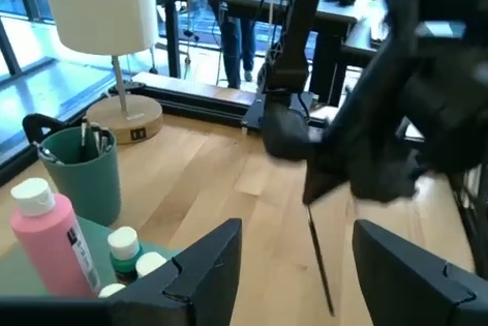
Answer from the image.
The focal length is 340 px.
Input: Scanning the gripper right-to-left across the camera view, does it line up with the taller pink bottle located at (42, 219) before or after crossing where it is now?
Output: after
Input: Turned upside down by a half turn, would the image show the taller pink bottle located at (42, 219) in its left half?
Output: no
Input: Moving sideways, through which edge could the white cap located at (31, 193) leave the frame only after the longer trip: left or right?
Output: right
